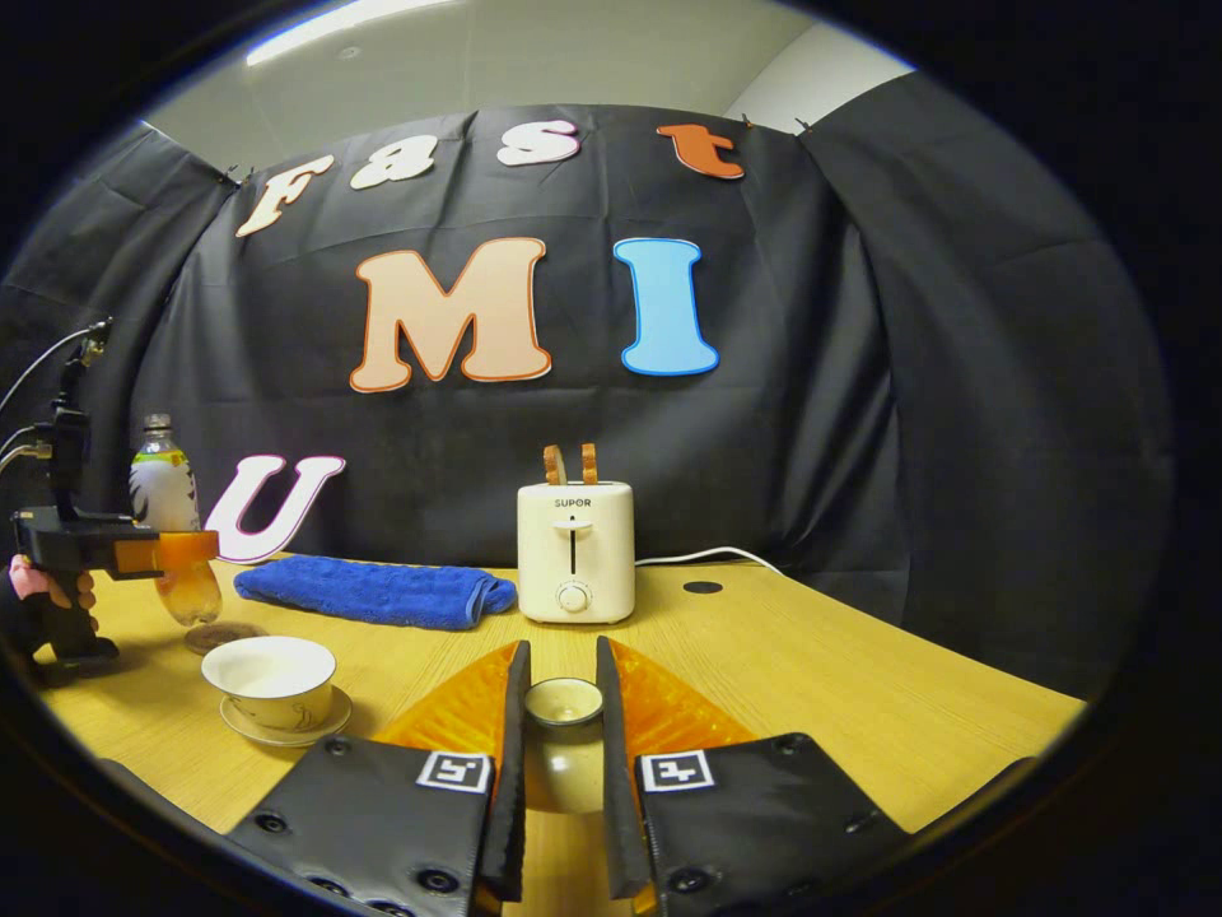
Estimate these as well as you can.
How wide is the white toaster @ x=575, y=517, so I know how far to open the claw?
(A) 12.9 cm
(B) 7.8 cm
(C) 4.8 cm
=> (A) 12.9 cm
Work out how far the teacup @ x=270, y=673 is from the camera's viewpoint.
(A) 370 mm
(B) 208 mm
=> (B) 208 mm
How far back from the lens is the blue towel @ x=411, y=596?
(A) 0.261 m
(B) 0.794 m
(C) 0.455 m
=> (C) 0.455 m
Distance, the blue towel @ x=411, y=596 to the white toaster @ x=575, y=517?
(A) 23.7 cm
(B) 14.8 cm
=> (A) 23.7 cm
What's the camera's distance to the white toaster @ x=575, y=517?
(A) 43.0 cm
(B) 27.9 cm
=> (A) 43.0 cm
